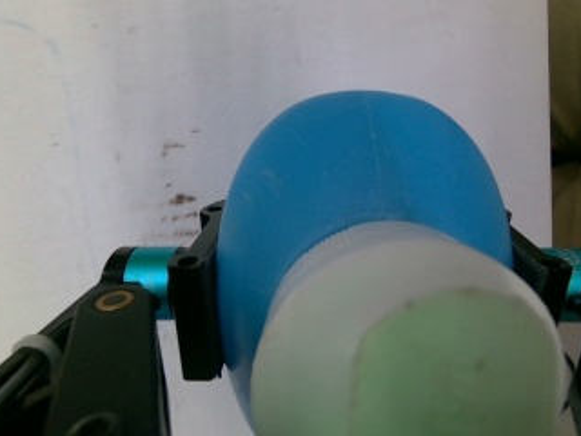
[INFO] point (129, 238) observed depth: 10.3in
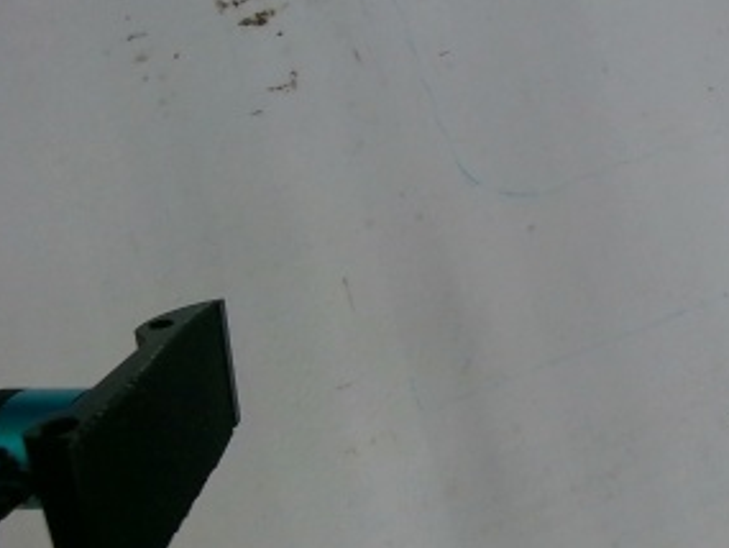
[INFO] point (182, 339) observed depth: 3.4in
